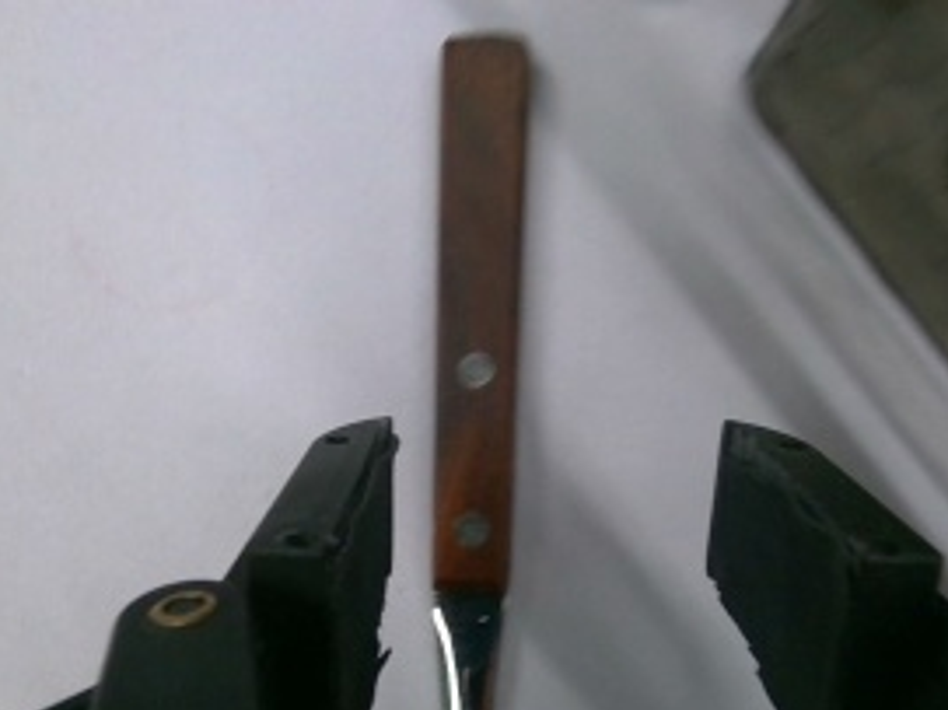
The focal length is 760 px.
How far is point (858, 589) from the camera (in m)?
0.07
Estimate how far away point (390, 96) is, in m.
0.14
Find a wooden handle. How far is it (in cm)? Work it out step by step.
Position in the image: (487, 64)
Edge pixels: (437, 313), (514, 315)
Span in pixels = √((514 − 437)² + (315 − 313)²) = 77 px
True span ≈ 1.3 cm
Distance = focal length × true span / span in pixels = 760 × 1.3 / 77 = 12.8 cm
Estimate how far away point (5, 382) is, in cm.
13.9
